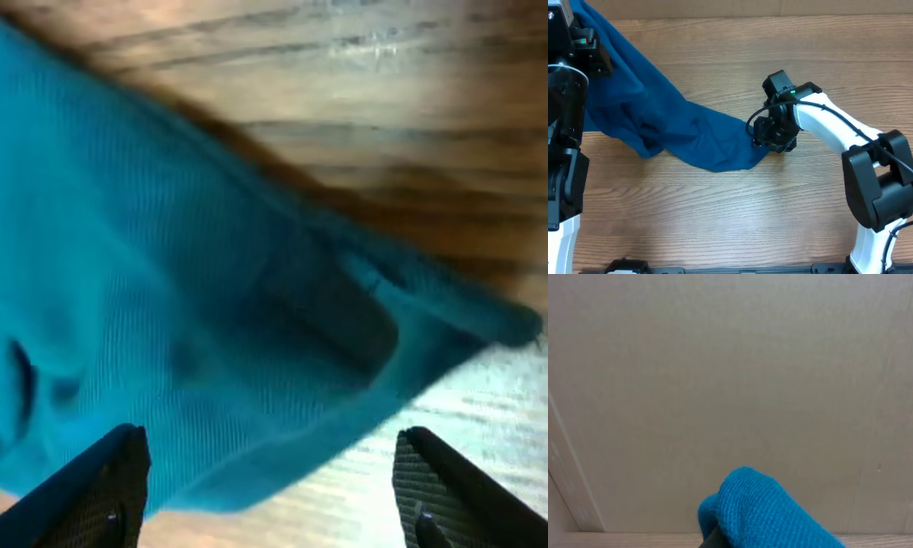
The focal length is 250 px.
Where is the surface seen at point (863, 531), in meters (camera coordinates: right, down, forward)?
(0.357, 0.324, 0.626)

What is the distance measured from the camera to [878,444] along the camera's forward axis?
517 millimetres

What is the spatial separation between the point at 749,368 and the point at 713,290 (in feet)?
0.482

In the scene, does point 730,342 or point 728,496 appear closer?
point 728,496

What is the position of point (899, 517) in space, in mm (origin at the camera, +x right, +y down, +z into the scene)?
(437, 275, 594)

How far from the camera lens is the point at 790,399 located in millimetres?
491

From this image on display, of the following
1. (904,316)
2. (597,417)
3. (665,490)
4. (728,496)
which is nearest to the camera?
(728,496)

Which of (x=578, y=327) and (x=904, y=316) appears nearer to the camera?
(x=904, y=316)

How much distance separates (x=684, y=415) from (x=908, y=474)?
53.4cm

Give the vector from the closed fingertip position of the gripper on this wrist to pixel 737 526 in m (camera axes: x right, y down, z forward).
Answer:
(-0.006, -0.004, -0.031)

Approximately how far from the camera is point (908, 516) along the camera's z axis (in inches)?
23.25

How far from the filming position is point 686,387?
50.0 cm

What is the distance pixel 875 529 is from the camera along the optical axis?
0.619m

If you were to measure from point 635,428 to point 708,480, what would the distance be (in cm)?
20.6

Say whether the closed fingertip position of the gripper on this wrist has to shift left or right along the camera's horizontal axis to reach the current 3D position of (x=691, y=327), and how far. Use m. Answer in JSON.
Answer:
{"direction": "left", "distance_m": 0.077}

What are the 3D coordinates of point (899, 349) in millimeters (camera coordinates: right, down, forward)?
(317, -116, 435)

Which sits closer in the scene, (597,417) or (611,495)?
(597,417)

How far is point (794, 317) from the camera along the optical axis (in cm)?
42.7

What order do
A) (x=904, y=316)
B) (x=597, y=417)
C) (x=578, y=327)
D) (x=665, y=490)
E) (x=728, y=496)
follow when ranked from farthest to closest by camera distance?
(x=665, y=490), (x=597, y=417), (x=578, y=327), (x=904, y=316), (x=728, y=496)

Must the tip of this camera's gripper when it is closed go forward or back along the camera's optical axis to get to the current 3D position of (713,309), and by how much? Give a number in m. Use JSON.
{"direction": "forward", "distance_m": 0.339}

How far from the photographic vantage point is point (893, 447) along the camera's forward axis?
1.696 feet

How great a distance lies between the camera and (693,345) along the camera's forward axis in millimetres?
463

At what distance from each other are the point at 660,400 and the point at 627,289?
205mm

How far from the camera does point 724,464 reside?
1.884 ft

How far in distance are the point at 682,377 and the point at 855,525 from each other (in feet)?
1.883

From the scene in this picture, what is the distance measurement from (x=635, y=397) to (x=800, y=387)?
0.333 metres

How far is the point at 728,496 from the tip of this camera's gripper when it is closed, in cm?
1.9
